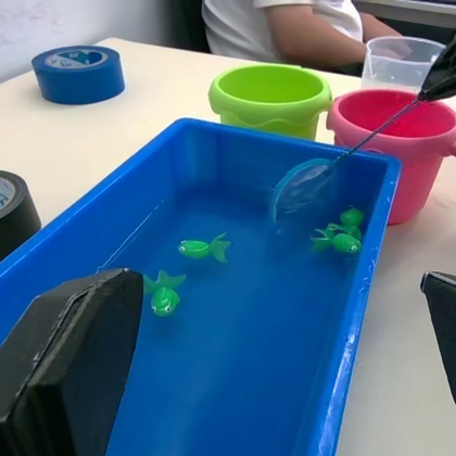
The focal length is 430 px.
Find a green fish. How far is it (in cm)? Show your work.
Position in the image: (191, 249)
Edge pixels: (181, 242), (226, 248)
Size in pixels = √((226 − 181)² + (248 − 242)²) = 45 px
Real size ≈ 3.4 cm
Distance from the camera = focal length × real size / size in pixels = 430 × 3.4 / 45 = 32.5 cm
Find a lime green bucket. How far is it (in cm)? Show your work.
Position in the image: (274, 108)
Edge pixels: (211, 86), (328, 107)
Size in pixels = √((328 − 211)² + (107 − 86)²) = 119 px
Real size ≈ 10.7 cm
Distance from the camera = focal length × real size / size in pixels = 430 × 10.7 / 119 = 38.7 cm
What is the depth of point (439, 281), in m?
0.095
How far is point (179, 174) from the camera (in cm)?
35.7
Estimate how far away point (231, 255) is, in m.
0.321
